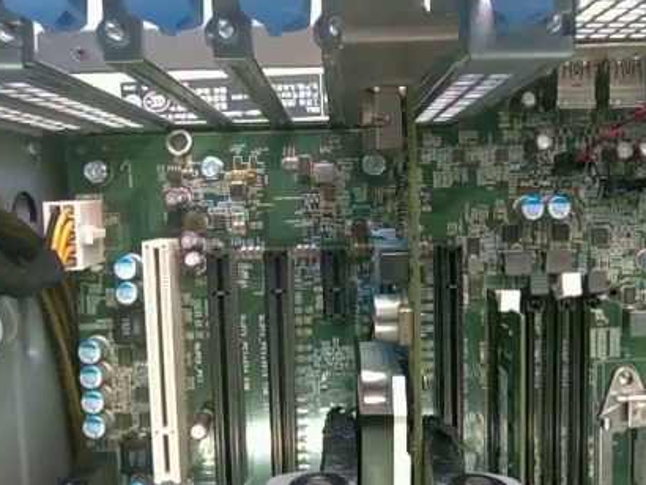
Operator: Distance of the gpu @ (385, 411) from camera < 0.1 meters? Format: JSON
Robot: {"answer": false}
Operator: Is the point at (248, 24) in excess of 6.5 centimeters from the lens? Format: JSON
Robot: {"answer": true}
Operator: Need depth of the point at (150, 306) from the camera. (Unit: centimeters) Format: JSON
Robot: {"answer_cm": 22.0}
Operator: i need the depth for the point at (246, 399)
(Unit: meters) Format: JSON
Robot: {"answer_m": 0.231}
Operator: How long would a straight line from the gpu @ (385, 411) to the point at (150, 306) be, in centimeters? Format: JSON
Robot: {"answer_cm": 11.1}
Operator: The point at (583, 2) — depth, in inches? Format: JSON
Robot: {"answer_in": 5.8}
